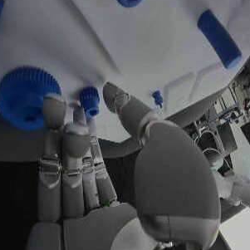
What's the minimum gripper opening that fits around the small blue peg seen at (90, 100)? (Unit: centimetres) 1.8cm
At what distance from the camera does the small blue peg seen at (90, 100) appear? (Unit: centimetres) 10.5cm
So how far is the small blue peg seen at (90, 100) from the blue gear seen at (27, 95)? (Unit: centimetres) 5.7cm
